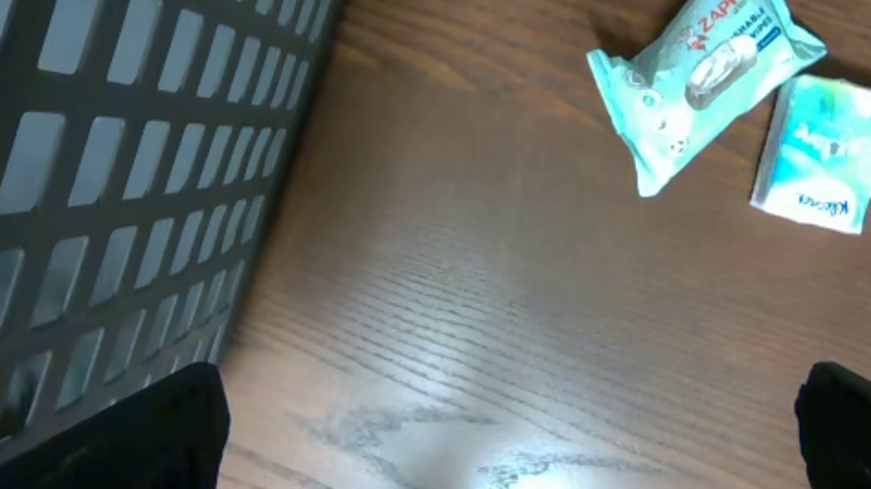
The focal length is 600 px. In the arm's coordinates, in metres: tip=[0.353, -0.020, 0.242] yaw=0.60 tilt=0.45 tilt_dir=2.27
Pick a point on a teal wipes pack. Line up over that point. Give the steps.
Teal wipes pack: at (732, 48)
Where the gripper would land: (526, 242)
Offset right in the picture ≈ 0.102 m
Offset up in the picture ≈ 0.103 m
Picture right, in the arm's axes = (cos(yaw), sin(yaw)) = (cos(0.60), sin(0.60)) = (0.825, 0.565)
Picture up, in the arm's axes = (-sin(yaw), cos(yaw)) = (-0.565, 0.825)
Move = offset right * picture right + offset up * picture up = 0.102 * (0.825, 0.565) + 0.103 * (-0.565, 0.825) = (0.026, 0.143) m
Goal = tip + move = (0.353, -0.020) + (0.026, 0.143) = (0.379, 0.123) m
Length of the move = sqrt(0.026^2 + 0.143^2) = 0.145 m
Lined up already (within 0.02 m)? 0.145 >= 0.02, so no
